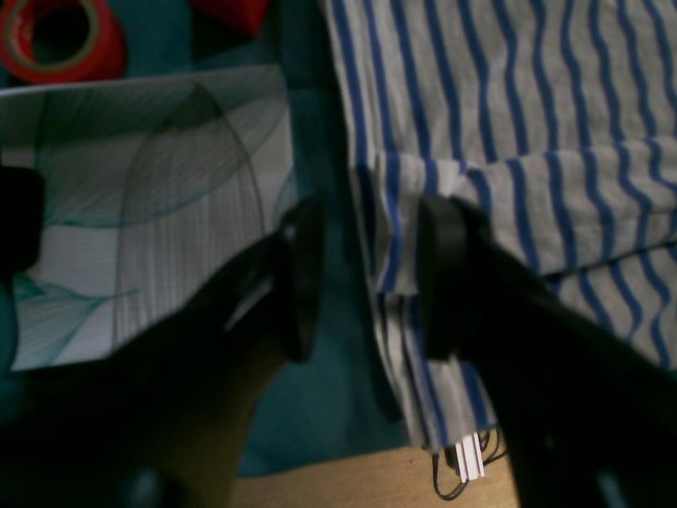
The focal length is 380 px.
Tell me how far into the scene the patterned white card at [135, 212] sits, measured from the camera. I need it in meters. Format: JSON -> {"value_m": 0.178}
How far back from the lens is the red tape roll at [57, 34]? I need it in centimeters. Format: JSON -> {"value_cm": 18.1}
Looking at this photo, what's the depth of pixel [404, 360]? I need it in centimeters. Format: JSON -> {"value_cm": 17.8}
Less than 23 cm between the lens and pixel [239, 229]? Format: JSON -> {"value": true}
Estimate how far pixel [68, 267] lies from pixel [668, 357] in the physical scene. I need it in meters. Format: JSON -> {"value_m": 0.293}
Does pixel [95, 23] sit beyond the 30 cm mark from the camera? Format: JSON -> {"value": false}
